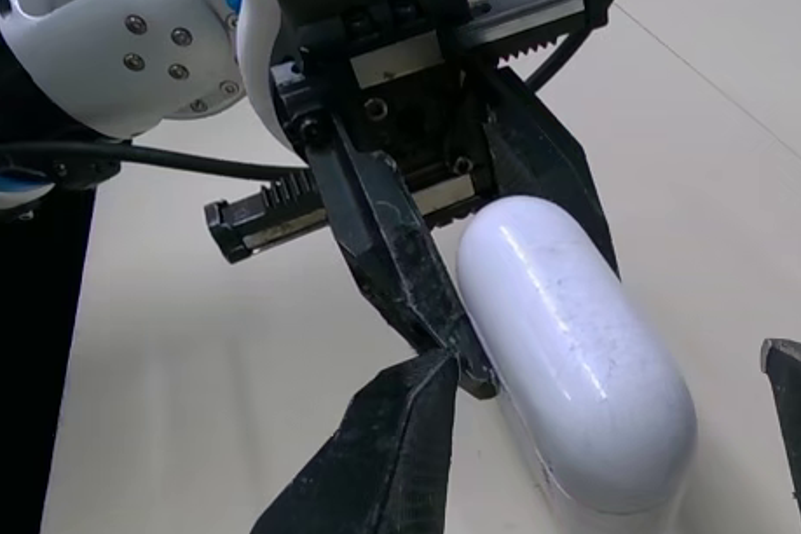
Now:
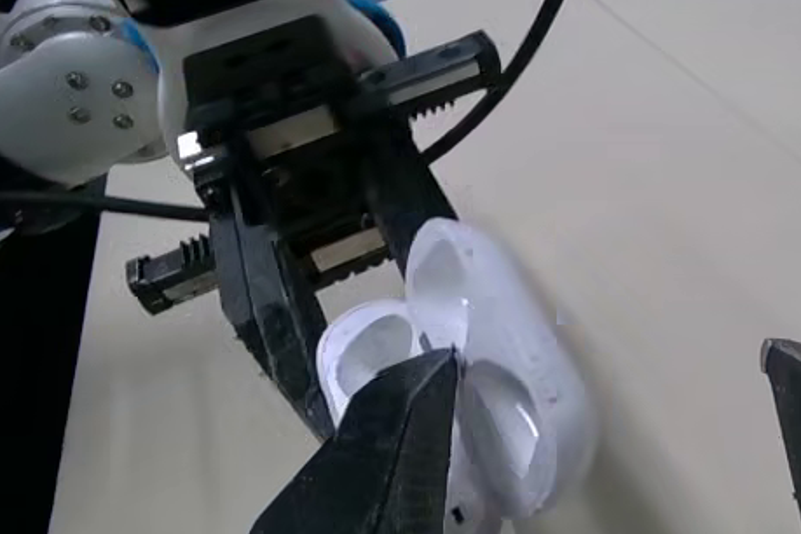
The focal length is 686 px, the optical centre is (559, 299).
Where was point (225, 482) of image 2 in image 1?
[238, 452]
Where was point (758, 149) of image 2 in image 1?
[767, 144]
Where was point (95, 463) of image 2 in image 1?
[102, 430]
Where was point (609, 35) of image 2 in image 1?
[619, 27]
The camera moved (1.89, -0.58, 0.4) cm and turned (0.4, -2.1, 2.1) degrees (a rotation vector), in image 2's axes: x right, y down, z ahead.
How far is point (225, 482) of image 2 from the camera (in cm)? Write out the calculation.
Same point in image 1: (238, 452)
Lens distortion: small
Corrected for the turn = (238, 452) rotated by (-0.4, 2.1, -2.1) degrees = (273, 466)
Parallax in x = 273 − 225 = 48 px
Pixels from centre = 273 − 559 = -286 px
Depth = (focal length × move right − pixels from centre × move ahead) / parallax = (686 × 1.89 − (-286) × 0.4) / 48 = (1296.54 − (-114.4)) / 48 = 1410.94 / 48 = 29.4 cm
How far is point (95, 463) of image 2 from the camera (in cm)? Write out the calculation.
Same point in image 1: (102, 430)
Lens distortion: small
Corrected for the turn = (102, 430) rotated by (-0.4, 2.1, -2.1) degrees = (142, 448)
Parallax in x = 142 − 95 = 47 px
Pixels from centre = 142 − 559 = -417 px
Depth = (focal length × move right − pixels from centre × move ahead) / parallax = (686 × 1.89 − (-417) × 0.4) / 47 = (1296.54 − (-166.8)) / 47 = 1463.34 / 47 = 31.1 cm
